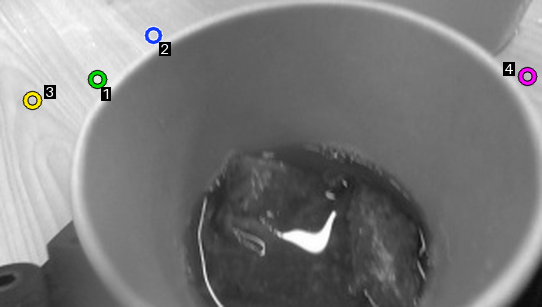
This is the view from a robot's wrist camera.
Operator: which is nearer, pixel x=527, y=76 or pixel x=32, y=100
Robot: I'd say pixel x=527, y=76.
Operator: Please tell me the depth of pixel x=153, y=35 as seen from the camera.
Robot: 23.3 cm.
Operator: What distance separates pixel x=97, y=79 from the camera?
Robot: Looks like 21.2 cm.
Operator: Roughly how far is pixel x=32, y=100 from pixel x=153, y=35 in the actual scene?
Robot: Roughly 7.8 cm in a straight line.
